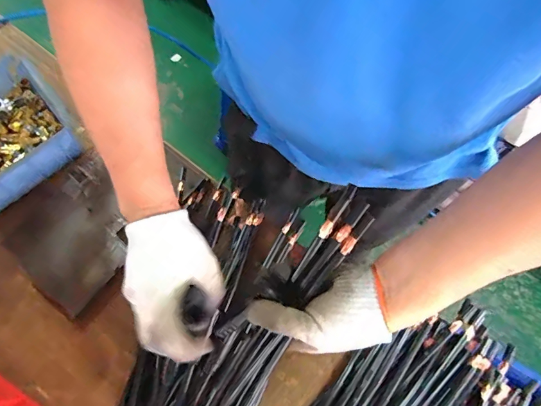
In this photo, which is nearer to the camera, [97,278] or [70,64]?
[70,64]

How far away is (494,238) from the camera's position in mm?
362

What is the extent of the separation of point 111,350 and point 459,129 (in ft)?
1.67

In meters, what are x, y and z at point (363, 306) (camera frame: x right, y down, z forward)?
(0.083, 0.095, 0.375)

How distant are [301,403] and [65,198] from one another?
48.3 centimetres

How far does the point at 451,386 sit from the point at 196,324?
1.198 ft

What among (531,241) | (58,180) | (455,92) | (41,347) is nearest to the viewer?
(455,92)

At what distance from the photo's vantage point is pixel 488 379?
1.748 ft

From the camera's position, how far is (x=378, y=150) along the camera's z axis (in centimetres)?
41.2

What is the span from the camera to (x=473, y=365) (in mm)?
537

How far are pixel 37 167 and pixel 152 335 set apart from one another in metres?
0.40

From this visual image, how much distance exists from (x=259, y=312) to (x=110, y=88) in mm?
250

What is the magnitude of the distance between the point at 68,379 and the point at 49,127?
1.338 feet

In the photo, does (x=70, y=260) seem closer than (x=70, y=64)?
No

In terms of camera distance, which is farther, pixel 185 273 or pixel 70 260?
pixel 70 260

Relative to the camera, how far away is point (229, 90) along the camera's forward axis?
473 millimetres

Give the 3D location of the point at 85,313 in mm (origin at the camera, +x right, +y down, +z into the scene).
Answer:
(-280, 167, 567)

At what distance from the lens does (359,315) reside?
0.37m

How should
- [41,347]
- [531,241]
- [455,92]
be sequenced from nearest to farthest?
[455,92] → [531,241] → [41,347]

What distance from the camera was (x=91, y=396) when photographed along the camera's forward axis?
0.51 metres

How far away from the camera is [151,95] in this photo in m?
0.39

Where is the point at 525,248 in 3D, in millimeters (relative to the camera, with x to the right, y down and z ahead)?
(202, 37, 349)

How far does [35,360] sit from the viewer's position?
1.764 ft
